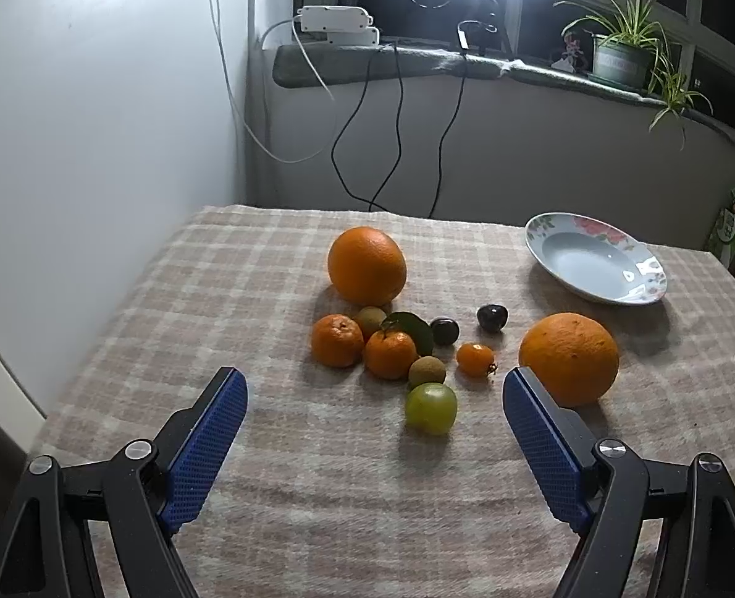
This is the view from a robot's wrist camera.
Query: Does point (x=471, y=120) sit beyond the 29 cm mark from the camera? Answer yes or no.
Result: yes
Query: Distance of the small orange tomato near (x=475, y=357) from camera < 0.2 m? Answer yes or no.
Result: no
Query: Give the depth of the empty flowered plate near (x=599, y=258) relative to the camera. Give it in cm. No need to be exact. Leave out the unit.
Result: 39
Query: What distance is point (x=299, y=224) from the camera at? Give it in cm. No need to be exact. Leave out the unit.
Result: 44
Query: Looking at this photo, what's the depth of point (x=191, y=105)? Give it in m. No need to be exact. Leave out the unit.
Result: 0.42
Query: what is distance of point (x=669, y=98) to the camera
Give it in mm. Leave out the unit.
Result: 452
